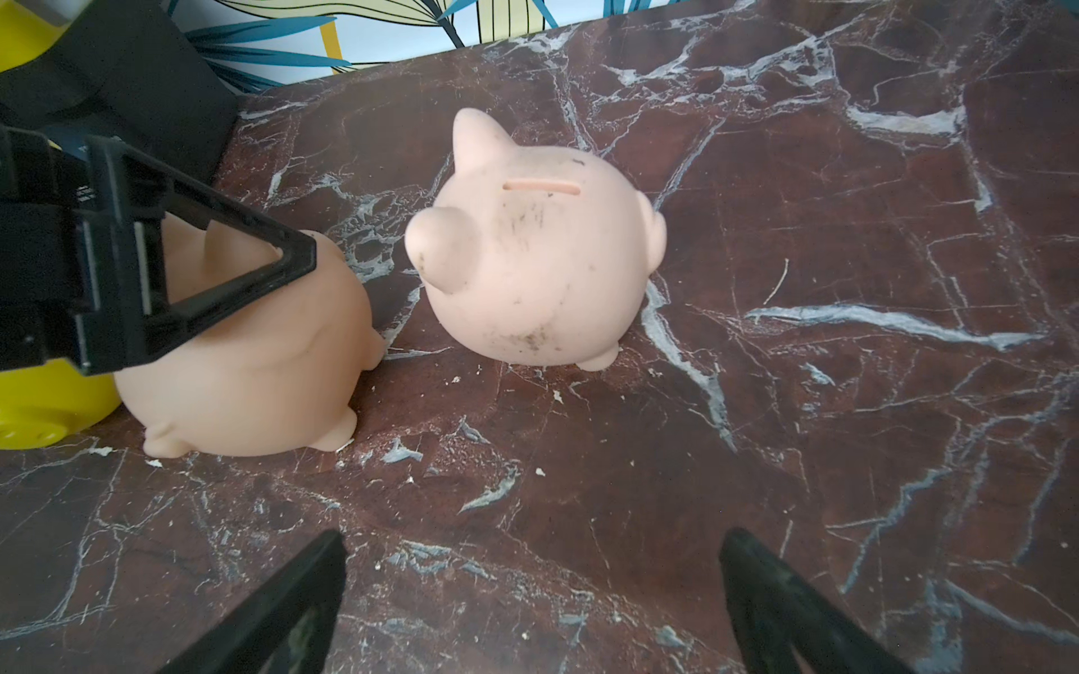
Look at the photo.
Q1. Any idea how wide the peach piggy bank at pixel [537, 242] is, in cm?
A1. Roughly 9.9 cm

